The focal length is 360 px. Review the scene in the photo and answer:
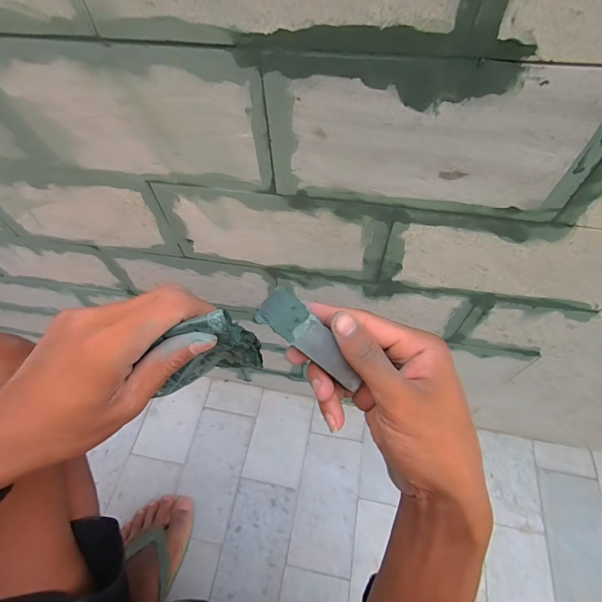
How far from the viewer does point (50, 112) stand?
0.833 ft

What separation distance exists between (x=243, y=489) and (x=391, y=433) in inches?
19.88

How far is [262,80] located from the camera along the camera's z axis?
203mm

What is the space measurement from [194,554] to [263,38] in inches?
26.53

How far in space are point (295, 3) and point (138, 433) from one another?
26.98 inches

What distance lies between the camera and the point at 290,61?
0.631ft

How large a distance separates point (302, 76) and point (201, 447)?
62.0 centimetres

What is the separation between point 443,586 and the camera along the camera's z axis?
222 millimetres

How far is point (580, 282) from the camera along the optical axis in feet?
0.954

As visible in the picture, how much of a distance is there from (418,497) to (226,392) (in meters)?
0.531

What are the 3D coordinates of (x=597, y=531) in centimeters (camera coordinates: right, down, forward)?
(47.9, 37.3, 57.5)

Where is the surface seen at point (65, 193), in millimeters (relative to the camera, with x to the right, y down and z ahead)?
(-215, -98, 324)

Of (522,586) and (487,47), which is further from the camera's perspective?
(522,586)

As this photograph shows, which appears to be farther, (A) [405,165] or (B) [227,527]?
(B) [227,527]

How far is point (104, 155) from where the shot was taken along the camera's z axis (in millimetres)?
275

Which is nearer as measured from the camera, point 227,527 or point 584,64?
point 584,64

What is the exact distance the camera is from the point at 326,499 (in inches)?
23.76

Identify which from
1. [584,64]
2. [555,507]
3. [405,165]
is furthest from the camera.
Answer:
[555,507]

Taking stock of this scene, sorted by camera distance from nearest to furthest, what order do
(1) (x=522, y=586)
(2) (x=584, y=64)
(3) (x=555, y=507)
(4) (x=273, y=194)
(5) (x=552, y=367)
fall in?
(2) (x=584, y=64) → (4) (x=273, y=194) → (5) (x=552, y=367) → (1) (x=522, y=586) → (3) (x=555, y=507)

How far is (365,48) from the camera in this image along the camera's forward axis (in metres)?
0.181

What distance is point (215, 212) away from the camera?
0.305 metres

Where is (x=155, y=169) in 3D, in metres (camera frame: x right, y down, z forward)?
(-0.114, -0.103, 0.277)

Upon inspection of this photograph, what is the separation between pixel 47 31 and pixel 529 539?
0.821 metres
